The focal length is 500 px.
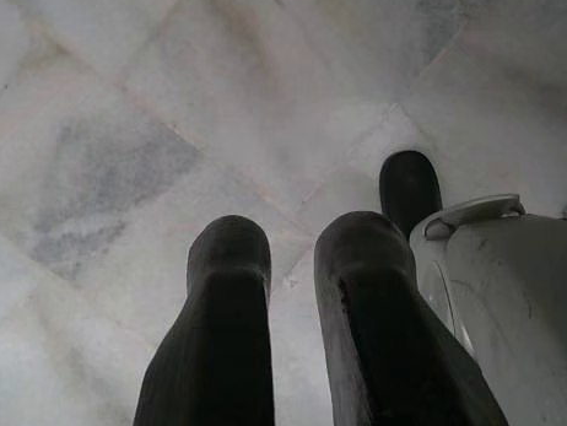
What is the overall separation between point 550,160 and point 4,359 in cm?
71.5

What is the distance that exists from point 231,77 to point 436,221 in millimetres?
355

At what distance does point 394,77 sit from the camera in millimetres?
572

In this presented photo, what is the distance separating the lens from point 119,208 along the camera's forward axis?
1.954 feet

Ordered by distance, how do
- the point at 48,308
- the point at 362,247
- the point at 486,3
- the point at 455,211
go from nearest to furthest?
1. the point at 362,247
2. the point at 455,211
3. the point at 486,3
4. the point at 48,308

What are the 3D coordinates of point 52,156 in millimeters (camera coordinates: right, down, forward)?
(-282, -69, 589)

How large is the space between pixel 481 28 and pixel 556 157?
0.553 feet

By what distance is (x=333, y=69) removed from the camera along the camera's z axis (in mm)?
572

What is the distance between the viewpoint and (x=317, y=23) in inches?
22.30

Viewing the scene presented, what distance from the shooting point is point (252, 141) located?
1.914 ft

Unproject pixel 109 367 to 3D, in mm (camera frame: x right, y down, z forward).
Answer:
(-224, 199, 624)

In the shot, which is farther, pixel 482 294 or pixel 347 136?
pixel 347 136

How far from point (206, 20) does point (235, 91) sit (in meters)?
0.086

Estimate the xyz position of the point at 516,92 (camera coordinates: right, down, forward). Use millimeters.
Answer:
(260, -135, 572)

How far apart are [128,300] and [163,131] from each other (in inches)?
8.42

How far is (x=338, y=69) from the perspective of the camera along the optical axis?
0.572 meters

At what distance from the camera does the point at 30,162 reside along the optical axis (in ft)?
1.937

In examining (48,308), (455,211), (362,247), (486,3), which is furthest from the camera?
(48,308)

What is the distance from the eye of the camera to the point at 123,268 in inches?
23.85

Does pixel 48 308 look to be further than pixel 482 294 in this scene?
Yes

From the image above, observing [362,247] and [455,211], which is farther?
[455,211]

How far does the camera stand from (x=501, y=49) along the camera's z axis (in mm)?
567

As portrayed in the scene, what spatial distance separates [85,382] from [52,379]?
0.147 ft
